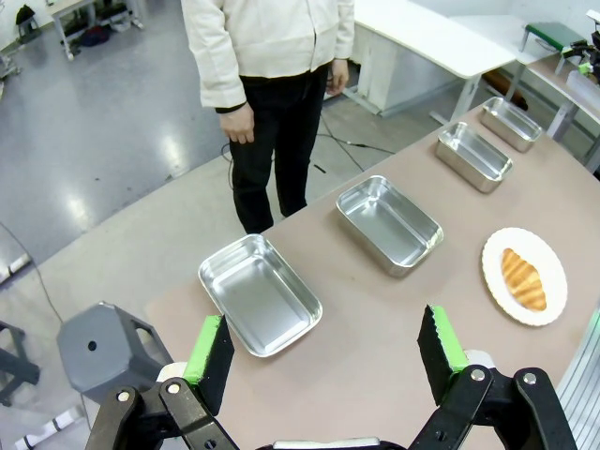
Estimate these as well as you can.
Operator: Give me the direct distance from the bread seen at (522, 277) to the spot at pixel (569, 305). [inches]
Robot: 6.8 in
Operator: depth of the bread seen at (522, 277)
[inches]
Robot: 21.2 in
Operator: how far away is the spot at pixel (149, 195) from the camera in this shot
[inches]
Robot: 72.2 in
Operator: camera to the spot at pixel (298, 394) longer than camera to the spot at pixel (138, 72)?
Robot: no
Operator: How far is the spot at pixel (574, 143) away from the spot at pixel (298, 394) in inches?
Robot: 130.1 in
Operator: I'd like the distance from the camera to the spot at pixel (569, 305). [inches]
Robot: 21.6 in
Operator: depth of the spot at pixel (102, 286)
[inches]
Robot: 59.2 in
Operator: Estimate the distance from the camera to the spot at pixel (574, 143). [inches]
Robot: 91.7 in
